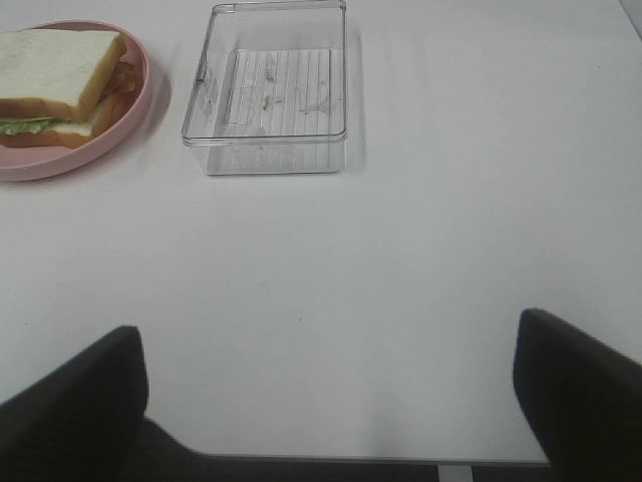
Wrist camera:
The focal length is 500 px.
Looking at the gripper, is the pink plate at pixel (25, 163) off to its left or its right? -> Left.
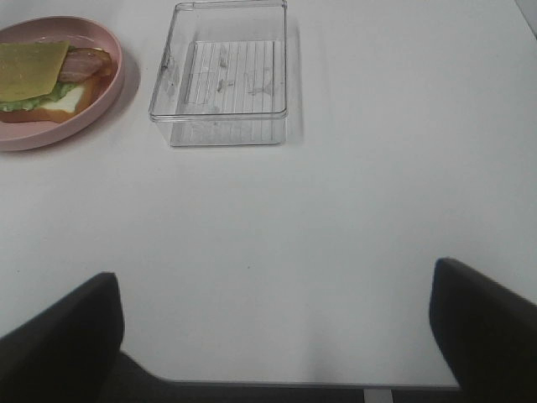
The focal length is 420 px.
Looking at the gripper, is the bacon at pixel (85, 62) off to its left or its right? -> Left.
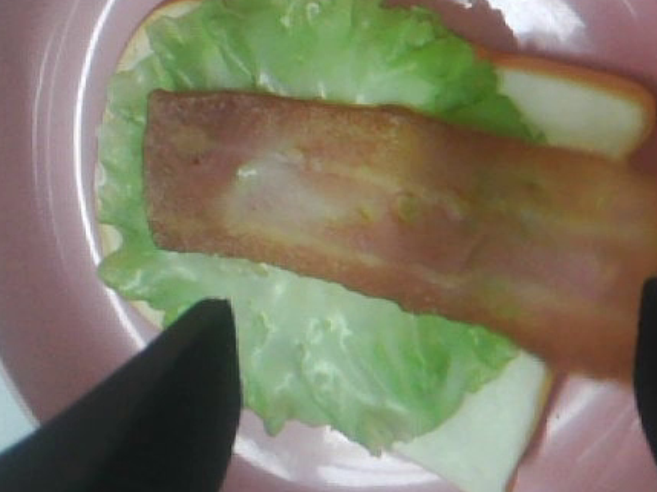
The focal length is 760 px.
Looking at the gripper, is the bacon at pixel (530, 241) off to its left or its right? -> Right.
